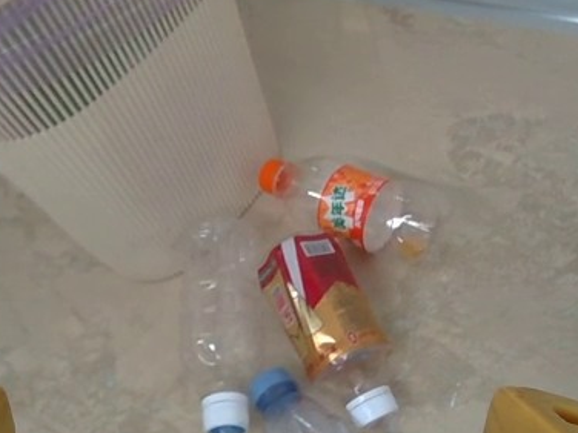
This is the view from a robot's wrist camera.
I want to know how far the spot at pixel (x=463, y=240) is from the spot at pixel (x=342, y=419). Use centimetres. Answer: 16.5 centimetres
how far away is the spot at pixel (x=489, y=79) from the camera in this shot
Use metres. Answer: 0.569 metres
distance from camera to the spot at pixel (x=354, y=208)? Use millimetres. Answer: 449 millimetres
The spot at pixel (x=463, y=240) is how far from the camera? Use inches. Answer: 18.6 inches
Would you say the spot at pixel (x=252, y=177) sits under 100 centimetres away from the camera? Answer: Yes
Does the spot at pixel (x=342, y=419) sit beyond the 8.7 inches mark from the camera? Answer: Yes
